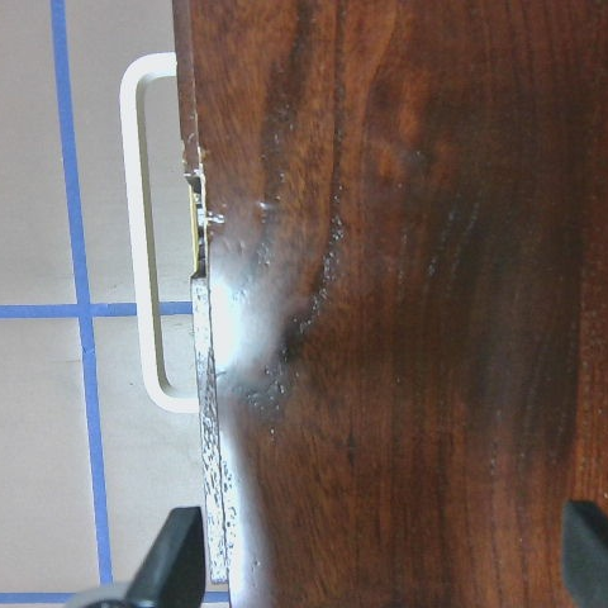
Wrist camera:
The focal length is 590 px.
which direction should the robot hand go, and how much, to face the handle at column 146, row 227 straight on
Tell me briefly.

Just 10.2 centimetres left and 8.1 centimetres up.

Quick one: depth of the handle at column 146, row 227? Tell me briefly.

The camera is 27.9 centimetres from the handle at column 146, row 227.

